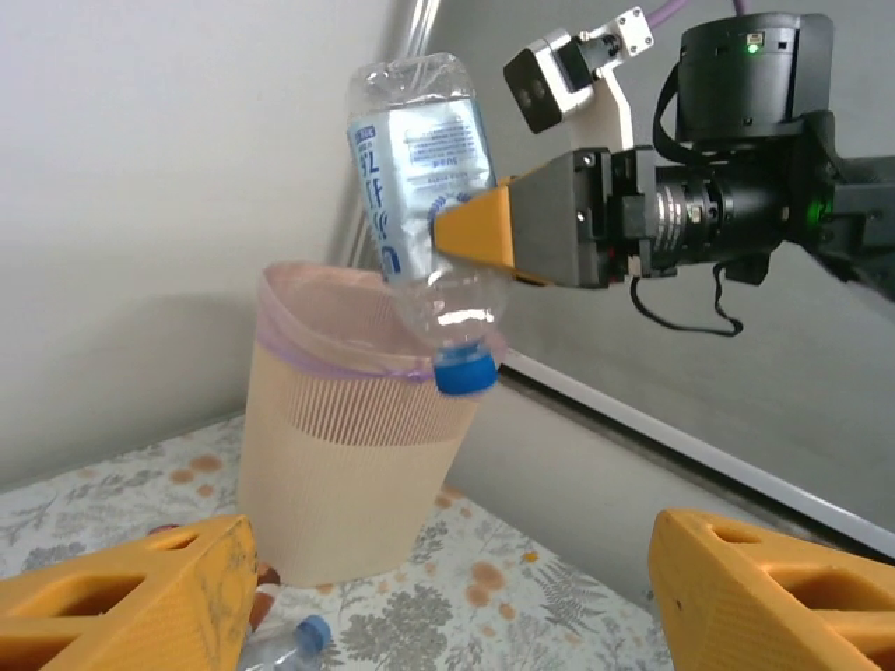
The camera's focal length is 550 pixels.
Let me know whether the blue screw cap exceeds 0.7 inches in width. Yes.
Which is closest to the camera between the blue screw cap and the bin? The blue screw cap.
